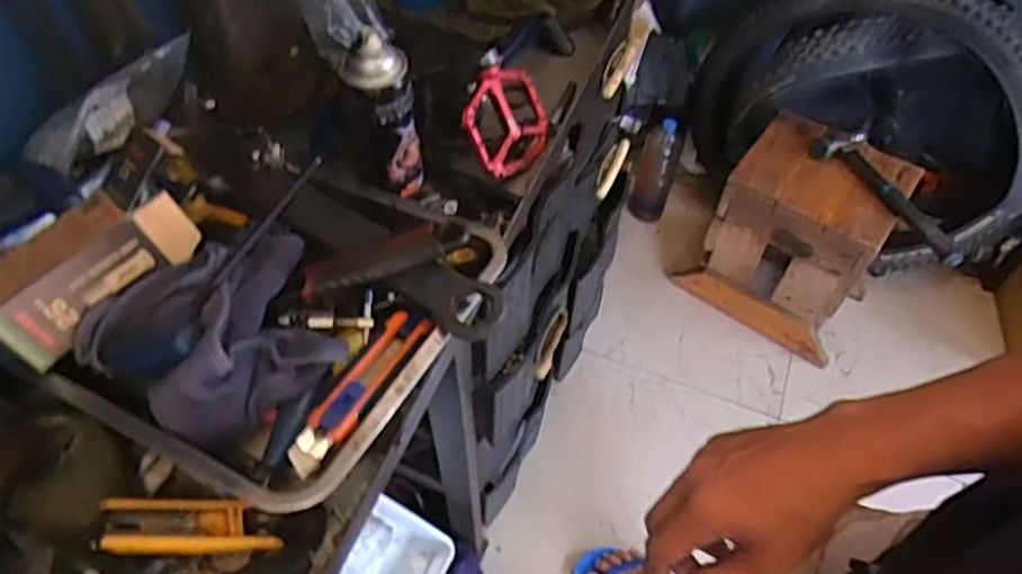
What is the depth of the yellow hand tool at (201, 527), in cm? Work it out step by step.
Edge pixels: (94, 543), (285, 543)
True size across the view ≈ 13.9 cm
Apparent size = 285 - 94 = 191 px
Focal length ≈ 720 px
Distance from the camera = focal length · true size / apparent size = 720 · 13.9 / 191 = 52.4 cm
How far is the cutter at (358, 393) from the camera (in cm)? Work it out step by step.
Edge pixels: (422, 318), (294, 472)
True size across the view ≈ 14.2 cm
Apparent size = √((422 - 294)² + (472 - 318)²) = 200 px
Distance from the camera = focal length · true size / apparent size = 720 · 14.2 / 200 = 51.1 cm
